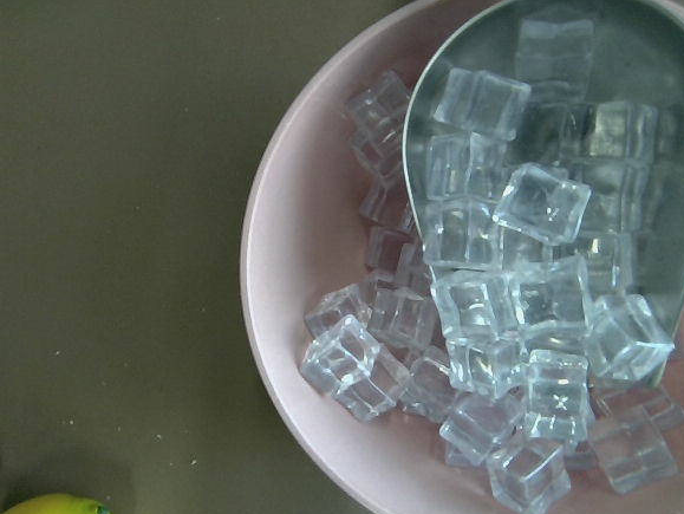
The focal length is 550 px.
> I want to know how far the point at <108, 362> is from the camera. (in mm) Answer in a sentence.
I'd estimate 308mm.
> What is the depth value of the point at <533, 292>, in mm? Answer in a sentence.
It's roughly 194mm from the lens.
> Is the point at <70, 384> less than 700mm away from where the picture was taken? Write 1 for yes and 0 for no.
1
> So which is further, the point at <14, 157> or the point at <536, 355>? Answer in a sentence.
I think the point at <14, 157>.
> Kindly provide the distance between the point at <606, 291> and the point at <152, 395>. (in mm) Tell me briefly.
About 239mm apart.
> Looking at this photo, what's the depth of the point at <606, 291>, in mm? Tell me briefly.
Estimated at 194mm.
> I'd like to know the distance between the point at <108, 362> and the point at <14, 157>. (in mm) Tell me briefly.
Looks like 128mm.
